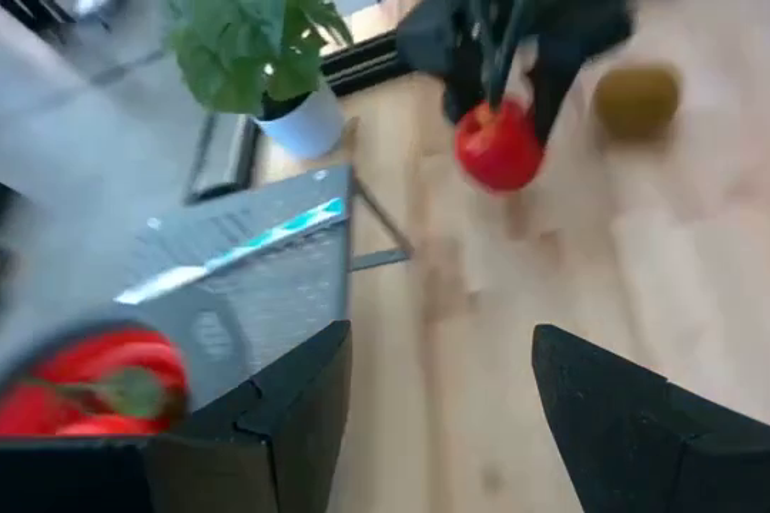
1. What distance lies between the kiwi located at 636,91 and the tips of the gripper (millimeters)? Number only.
378
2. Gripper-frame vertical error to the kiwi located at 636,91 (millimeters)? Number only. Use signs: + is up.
57
